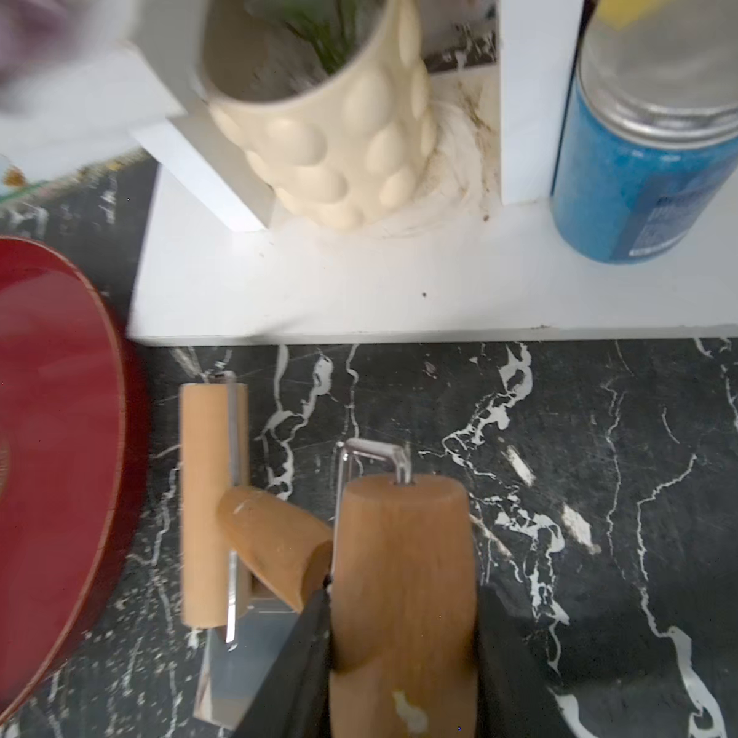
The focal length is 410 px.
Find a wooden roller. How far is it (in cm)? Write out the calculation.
Pixel: (403, 577)
Edges: (331, 606), (476, 606)
Apparent size = 476 - 331 = 145 px
Physical size ≈ 2.8 cm
Distance from the camera = focal length × physical size / apparent size = 410 × 2.8 / 145 = 7.9 cm
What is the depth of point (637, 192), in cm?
15.0
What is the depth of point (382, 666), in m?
0.072
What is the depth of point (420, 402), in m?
0.224
